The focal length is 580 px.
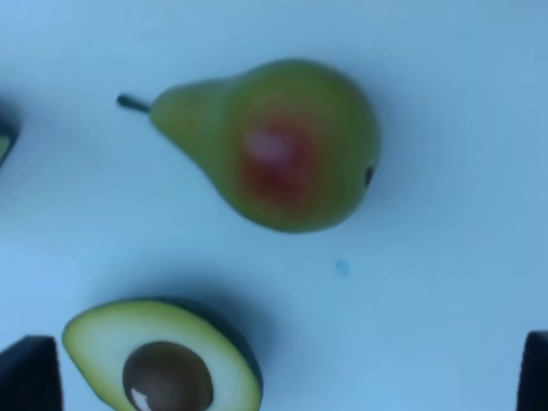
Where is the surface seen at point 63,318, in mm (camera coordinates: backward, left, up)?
(-284, 103, -55)

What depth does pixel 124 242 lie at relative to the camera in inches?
10.97

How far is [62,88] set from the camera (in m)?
0.276

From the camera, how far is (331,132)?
0.685ft

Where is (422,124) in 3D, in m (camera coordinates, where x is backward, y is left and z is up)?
(-0.266, -0.068, 0.037)

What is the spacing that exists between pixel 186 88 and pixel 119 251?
0.086 metres

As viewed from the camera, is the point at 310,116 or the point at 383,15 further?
the point at 383,15

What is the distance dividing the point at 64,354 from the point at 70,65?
5.49 inches

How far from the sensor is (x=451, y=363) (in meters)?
0.273

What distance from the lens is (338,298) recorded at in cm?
27.4

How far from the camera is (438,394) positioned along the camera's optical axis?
0.901 ft

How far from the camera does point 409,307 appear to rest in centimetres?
27.3

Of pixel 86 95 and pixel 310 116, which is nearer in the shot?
pixel 310 116

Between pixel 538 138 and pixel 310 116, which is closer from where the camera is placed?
pixel 310 116

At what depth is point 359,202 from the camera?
0.744ft

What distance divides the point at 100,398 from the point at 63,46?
0.534ft

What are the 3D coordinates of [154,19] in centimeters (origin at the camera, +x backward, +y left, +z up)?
(-27.1, 5.5, 8.6)

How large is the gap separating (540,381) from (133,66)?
22.3cm

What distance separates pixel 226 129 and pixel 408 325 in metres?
0.131

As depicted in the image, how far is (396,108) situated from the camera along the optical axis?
10.50 inches
